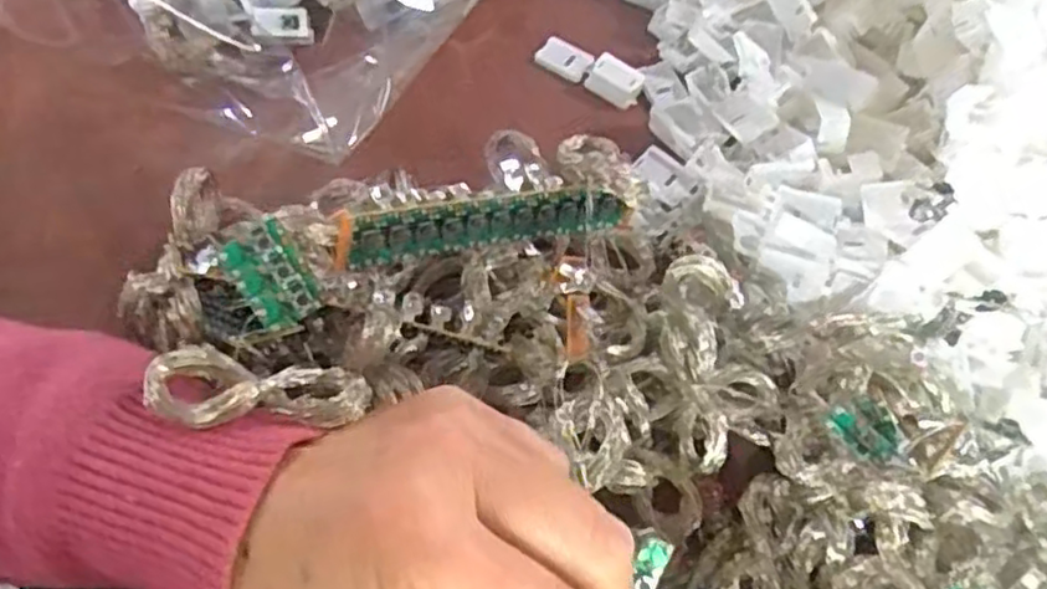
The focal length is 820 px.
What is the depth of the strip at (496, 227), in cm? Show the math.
Edges: (334, 247), (626, 202)
True size ≈ 10.5 cm
Size in pixels = √((626 − 334)² + (247 − 202)²) = 295 px
Depth = focal length × true size / size in pixels = 820 × 10.5 / 295 = 29.2 cm
